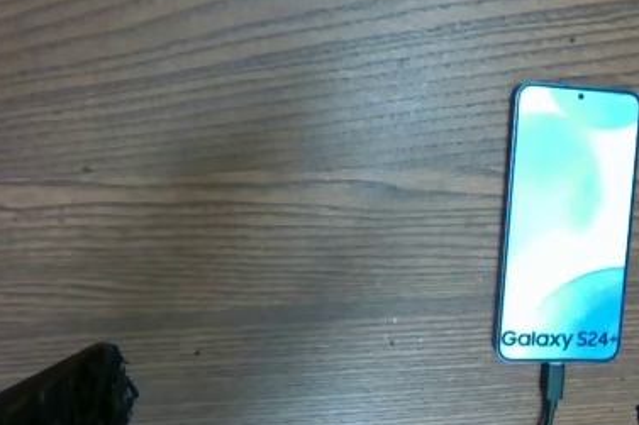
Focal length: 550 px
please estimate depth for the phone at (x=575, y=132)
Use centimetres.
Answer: 30.8 centimetres.
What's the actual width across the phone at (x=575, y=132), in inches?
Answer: 2.9 inches.
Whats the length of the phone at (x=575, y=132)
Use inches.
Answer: 6.1 inches.
